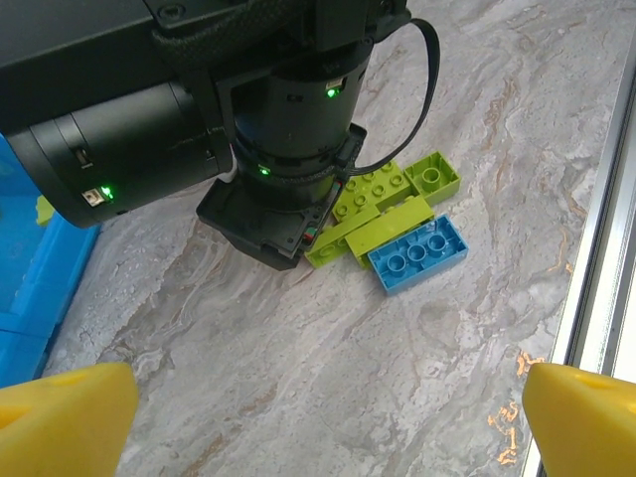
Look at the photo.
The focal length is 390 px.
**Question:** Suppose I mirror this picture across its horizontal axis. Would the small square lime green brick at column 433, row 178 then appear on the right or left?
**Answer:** right

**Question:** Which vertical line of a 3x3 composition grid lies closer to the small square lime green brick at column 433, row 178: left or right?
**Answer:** right

